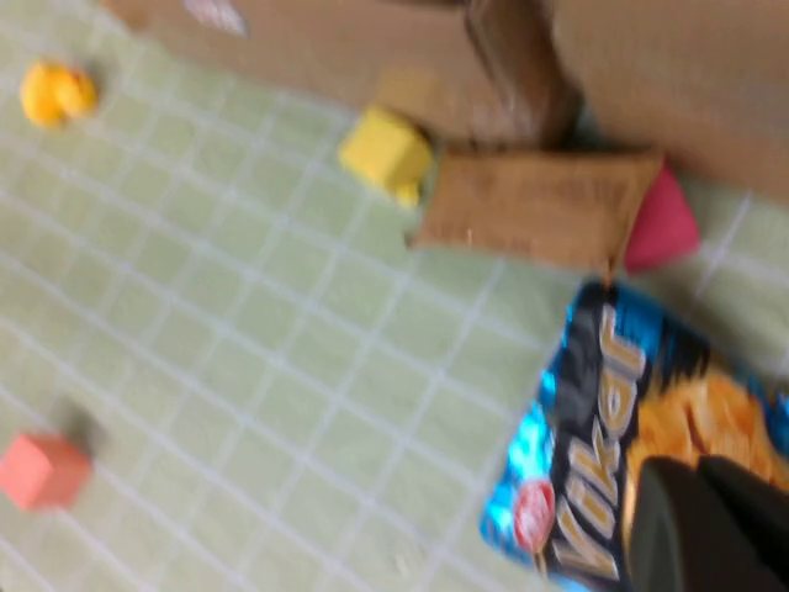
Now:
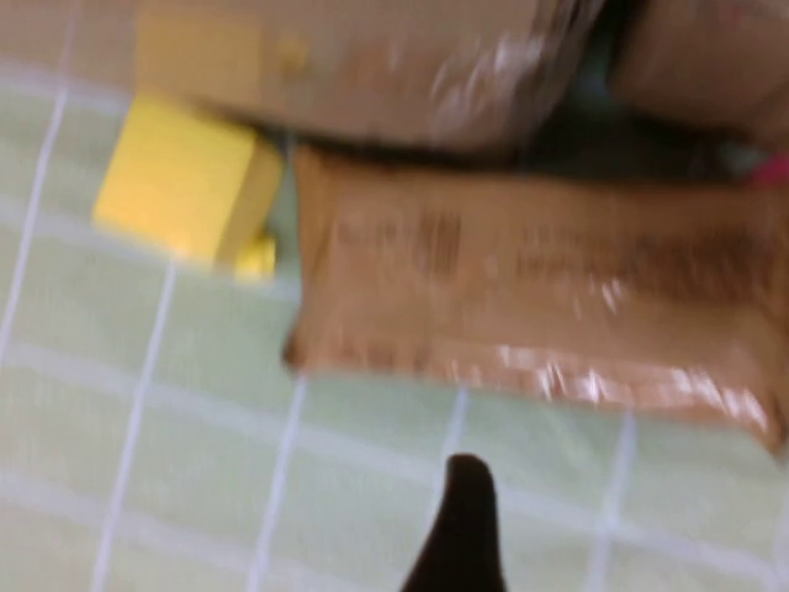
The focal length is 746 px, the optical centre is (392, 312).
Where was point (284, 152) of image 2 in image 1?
[431, 144]
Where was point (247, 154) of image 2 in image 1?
[406, 136]
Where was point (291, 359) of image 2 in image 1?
[409, 243]
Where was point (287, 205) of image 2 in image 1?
[427, 173]
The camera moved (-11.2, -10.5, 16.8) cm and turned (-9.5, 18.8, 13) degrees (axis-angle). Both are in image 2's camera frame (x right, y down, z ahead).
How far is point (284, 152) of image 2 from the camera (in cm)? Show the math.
Match in image 1: (431, 144)
Lens distortion: small
With the camera's turn undone = (431, 144) rotated by (9.5, -18.8, -13) degrees = (118, 21)
Parallax in x = 118 - 284 = -166 px
Pixels from centre = 118 - 392 = -274 px
Depth = (focal length × move right - pixels from centre × move ahead) / parallax = (746 × (-11.2) - (-274) × 16.8) / (-166) = (-8355.2 - (-4603.2)) / (-166) = -3752 / (-166) = 22.6 cm
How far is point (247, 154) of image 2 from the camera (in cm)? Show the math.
Match in image 1: (406, 136)
Lens distortion: small
With the camera's turn undone = (406, 136) rotated by (9.5, -18.8, -13) degrees = (87, 15)
Parallax in x = 87 - 247 = -160 px
Pixels from centre = 87 - 392 = -305 px
Depth = (focal length × move right - pixels from centre × move ahead) / parallax = (746 × (-11.2) - (-305) × 16.8) / (-160) = (-8355.2 - (-5124)) / (-160) = -3231.2 / (-160) = 20.2 cm
